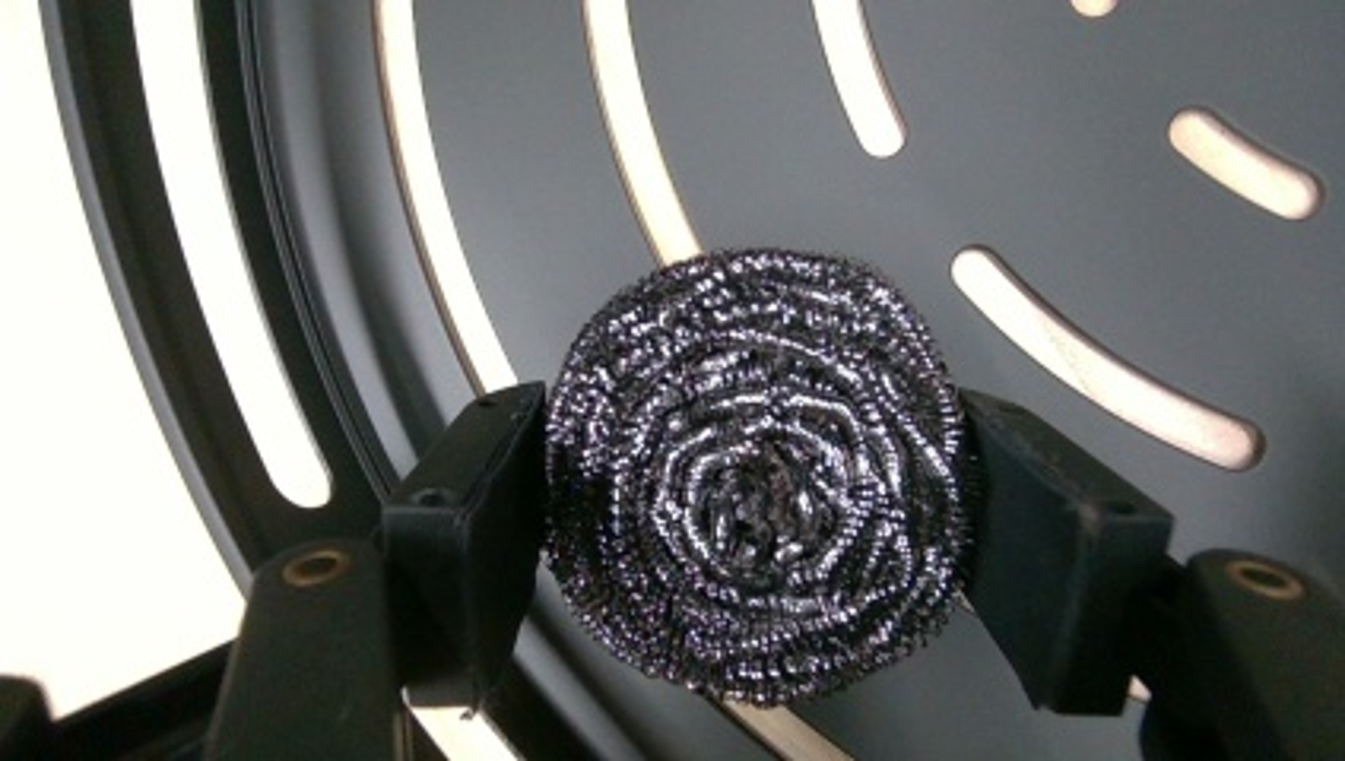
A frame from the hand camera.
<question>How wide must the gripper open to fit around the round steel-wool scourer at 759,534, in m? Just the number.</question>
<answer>0.043</answer>
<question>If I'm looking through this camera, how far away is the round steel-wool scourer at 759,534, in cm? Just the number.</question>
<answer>6.8</answer>
